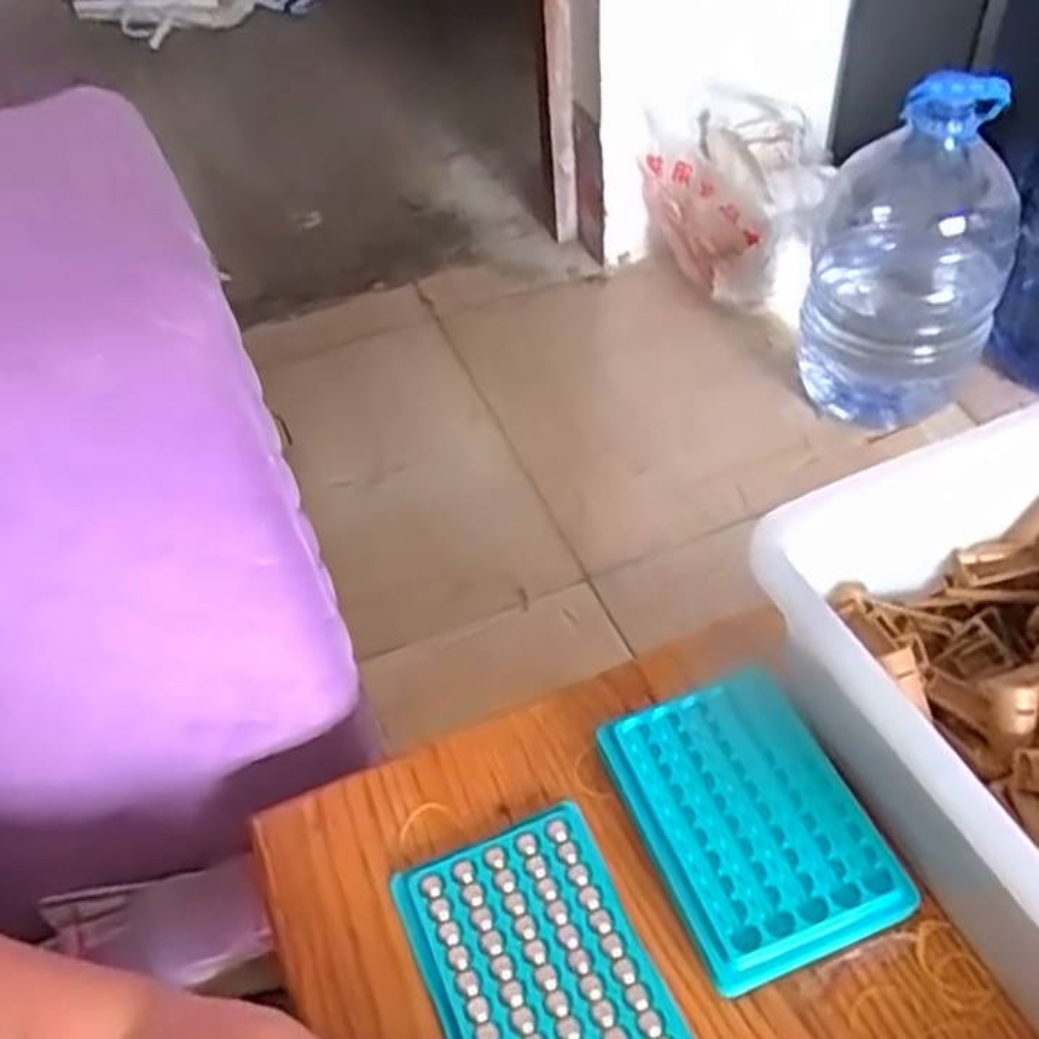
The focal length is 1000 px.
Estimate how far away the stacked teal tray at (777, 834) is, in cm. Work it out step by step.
Edge pixels: (690, 692), (824, 959)
Real span ≈ 13.6 cm
Apparent span = √((824 - 690)² + (959 - 692)²) = 299 px
Depth = focal length × real span / apparent span = 1000 × 13.6 / 299 = 45.5 cm
